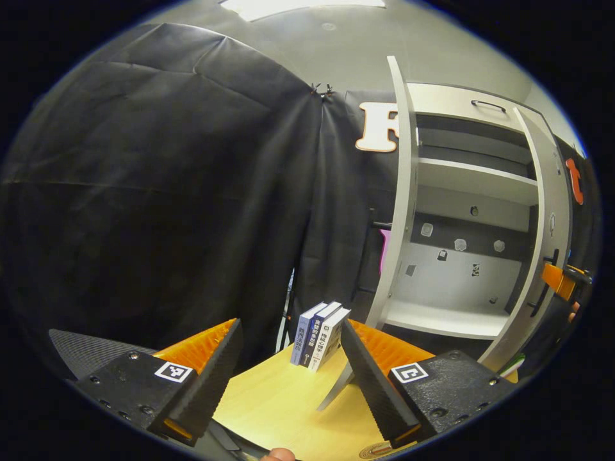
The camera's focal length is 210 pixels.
the point at (195, 242) depth from viewpoint	48.8 centimetres
the point at (236, 179) distance from viewpoint	57.2 centimetres
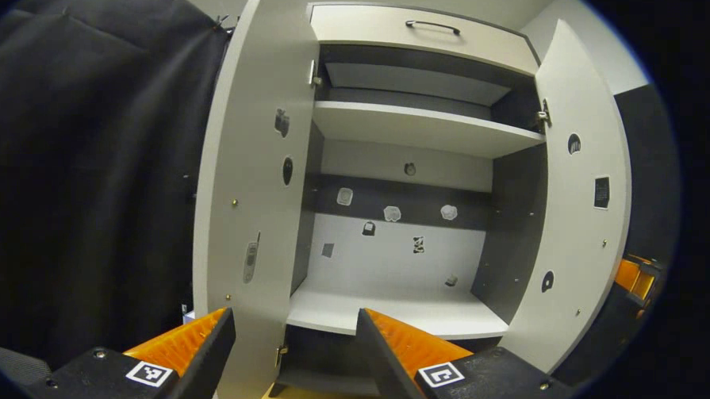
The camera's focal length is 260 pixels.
the point at (224, 80) depth from viewpoint	15.9 centimetres
the point at (401, 265) distance from viewpoint	65.7 centimetres
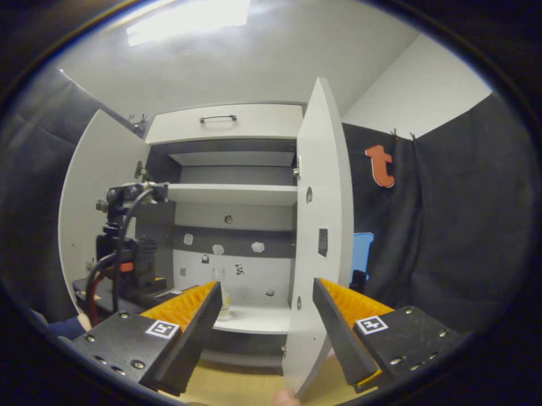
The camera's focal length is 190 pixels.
the point at (236, 273) depth from viewpoint	68.7 centimetres
the point at (267, 252) distance from viewpoint	70.9 centimetres
